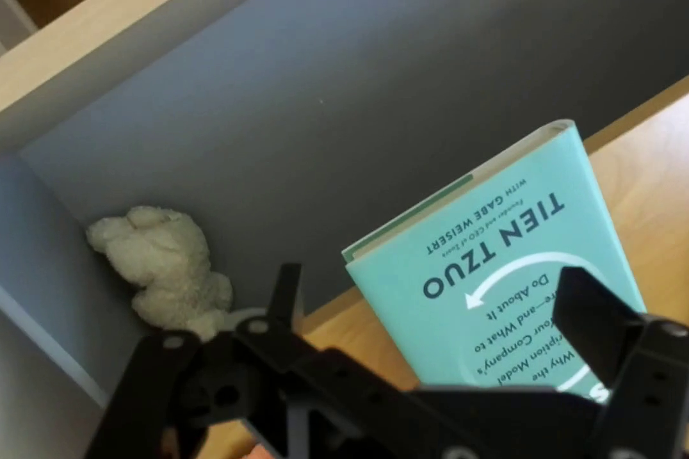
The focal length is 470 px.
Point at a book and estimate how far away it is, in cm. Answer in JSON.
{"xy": [400, 273], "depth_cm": 28.6}
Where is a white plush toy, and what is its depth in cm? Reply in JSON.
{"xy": [164, 260], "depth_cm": 45.0}
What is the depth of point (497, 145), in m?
0.545
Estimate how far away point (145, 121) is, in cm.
47.9
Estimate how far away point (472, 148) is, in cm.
54.1
